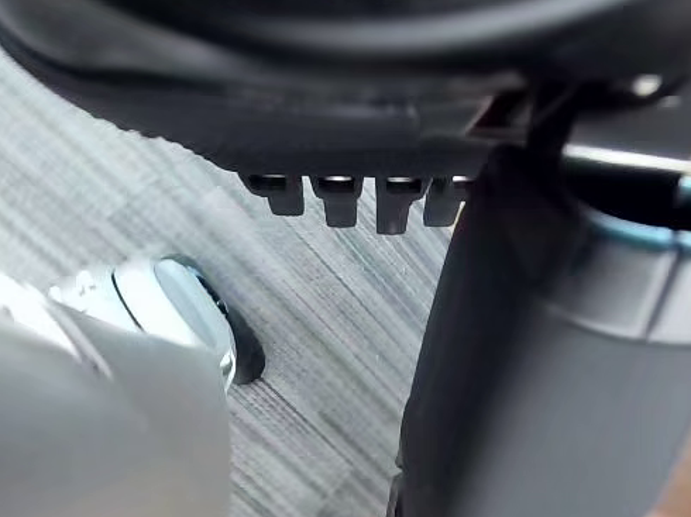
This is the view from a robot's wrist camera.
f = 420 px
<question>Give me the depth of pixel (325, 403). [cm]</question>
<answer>Approximately 61.9 cm</answer>
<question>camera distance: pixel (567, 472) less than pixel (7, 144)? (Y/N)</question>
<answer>Y</answer>
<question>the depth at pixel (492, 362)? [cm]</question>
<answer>Approximately 5.0 cm</answer>
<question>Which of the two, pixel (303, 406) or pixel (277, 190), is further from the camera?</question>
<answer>Pixel (303, 406)</answer>
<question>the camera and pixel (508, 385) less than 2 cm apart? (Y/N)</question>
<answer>N</answer>
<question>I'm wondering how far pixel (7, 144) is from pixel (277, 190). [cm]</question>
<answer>Approximately 54.0 cm</answer>
